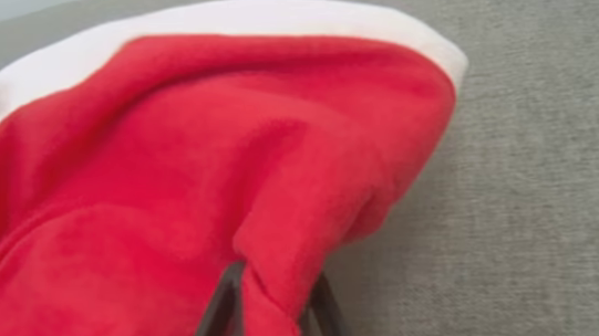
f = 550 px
### Need depth of the spot at <413, 264> from the camera.
By my estimate, the spot at <413, 264> is 13.6cm from the camera.

### nearer the camera? the spot at <536, 178> or the spot at <481, 332>
Looking at the spot at <536, 178> and the spot at <481, 332>, what sits nearer the lens is the spot at <481, 332>.

### Find the real distance, not the image one, between the spot at <545, 312> and the spot at <579, 71>.
Measured point to point, the spot at <545, 312> and the spot at <579, 71> are 8.3cm apart.

### Which one is more distant from the lens: the spot at <545, 312> or the spot at <422, 1>?
Of the spot at <545, 312> and the spot at <422, 1>, the one farther from the camera is the spot at <422, 1>.

### depth of the spot at <579, 71>
Along the camera's viewing axis, the spot at <579, 71> is 16.7cm out.

